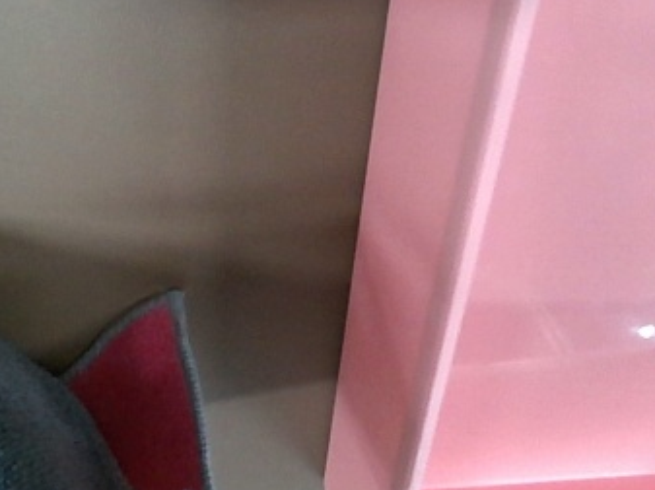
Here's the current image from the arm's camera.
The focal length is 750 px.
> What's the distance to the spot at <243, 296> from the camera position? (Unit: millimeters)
It's about 271 millimeters away.
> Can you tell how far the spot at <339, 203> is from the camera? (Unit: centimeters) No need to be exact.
26 centimeters, roughly.
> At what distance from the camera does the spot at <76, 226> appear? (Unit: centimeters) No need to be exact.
Estimated at 24 centimeters.
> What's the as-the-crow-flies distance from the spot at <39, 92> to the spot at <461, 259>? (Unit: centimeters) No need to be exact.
That's roughly 14 centimeters.
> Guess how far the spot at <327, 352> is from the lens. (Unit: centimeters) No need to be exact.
It's about 29 centimeters away.
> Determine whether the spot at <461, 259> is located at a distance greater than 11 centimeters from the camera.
yes
